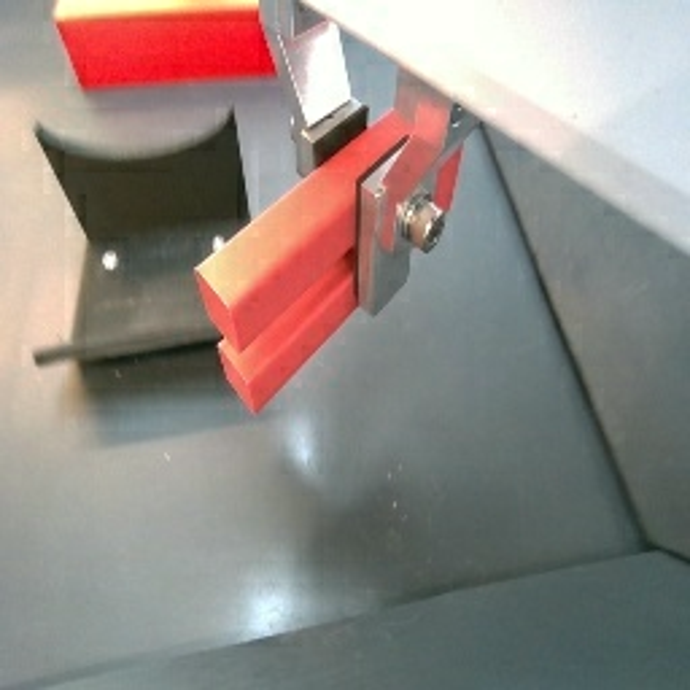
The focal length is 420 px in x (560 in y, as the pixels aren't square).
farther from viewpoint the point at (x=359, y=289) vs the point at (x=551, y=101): the point at (x=359, y=289)
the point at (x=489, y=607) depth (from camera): 20.1 cm
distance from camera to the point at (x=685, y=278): 23.3 cm
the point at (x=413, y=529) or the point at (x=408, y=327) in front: the point at (x=413, y=529)
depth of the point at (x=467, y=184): 34.8 cm
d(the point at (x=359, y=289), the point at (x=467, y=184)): 24.7 cm
